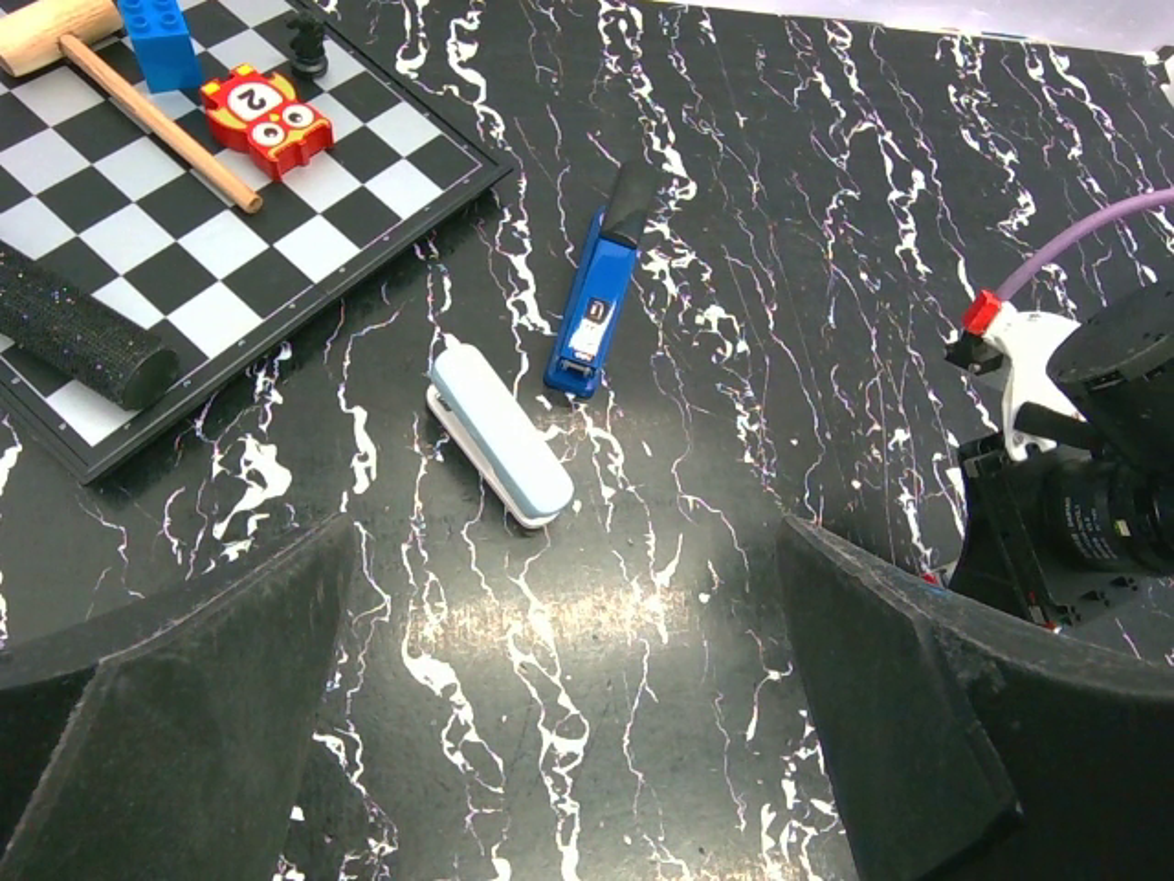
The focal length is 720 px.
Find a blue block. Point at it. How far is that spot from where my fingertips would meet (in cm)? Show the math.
Where the fingertips would meet: at (564, 534), depth ≈ 14.9 cm
Blue block: at (164, 37), depth ≈ 41.3 cm
Forward = object depth - fingertip depth = 41.3 - 14.9 = 26.4 cm
Right of the fingertips ≈ -23.7 cm
Down from the fingertips ≈ -25.6 cm
Distance = √(forward² + right² + down²) = √(26.4² + (-23.7)² + (-25.6)²) = 43.7 cm
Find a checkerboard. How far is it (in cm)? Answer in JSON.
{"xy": [395, 177], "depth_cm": 45.6}
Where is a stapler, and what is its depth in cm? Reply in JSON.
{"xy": [591, 312], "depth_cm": 42.6}
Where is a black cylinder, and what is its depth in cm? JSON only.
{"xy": [81, 331], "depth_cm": 33.9}
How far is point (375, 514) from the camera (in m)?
0.392
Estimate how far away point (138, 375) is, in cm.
33.9
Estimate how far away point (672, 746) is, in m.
0.380
